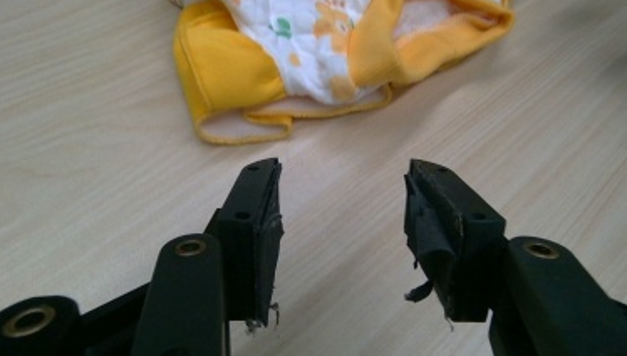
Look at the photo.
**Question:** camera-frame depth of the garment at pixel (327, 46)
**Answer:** Somewhere near 17.5 cm.

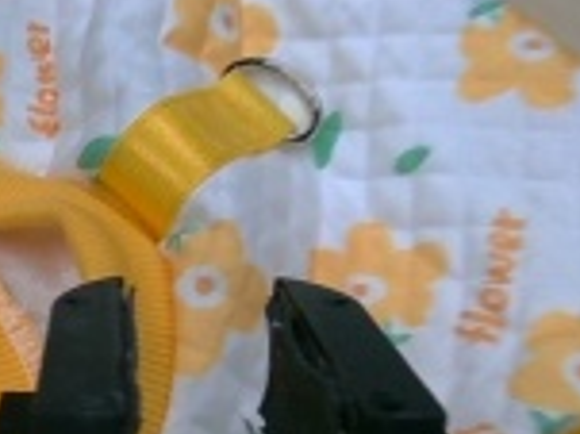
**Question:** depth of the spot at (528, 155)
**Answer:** Somewhere near 18.4 cm.

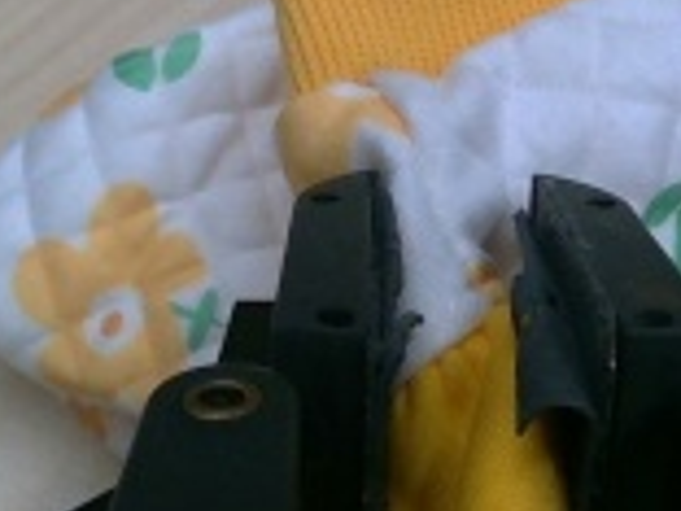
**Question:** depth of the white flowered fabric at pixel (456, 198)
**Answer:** Somewhere near 9.9 cm.

